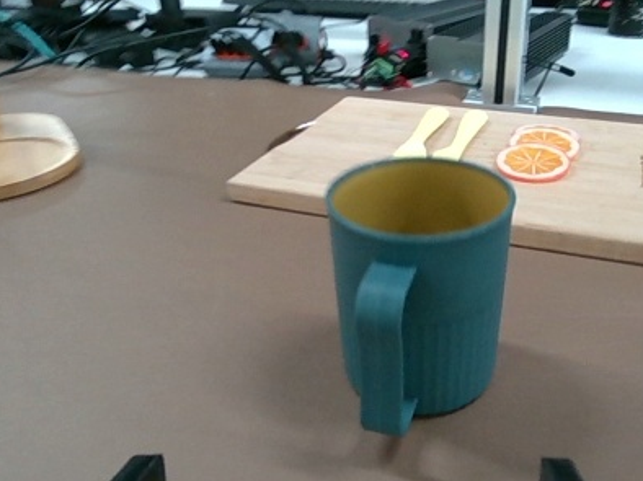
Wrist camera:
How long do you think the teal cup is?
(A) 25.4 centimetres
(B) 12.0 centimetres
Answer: (B) 12.0 centimetres
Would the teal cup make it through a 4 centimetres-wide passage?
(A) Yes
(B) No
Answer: (B) No
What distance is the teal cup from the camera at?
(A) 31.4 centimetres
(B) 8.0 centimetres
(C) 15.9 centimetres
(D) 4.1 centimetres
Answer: (A) 31.4 centimetres
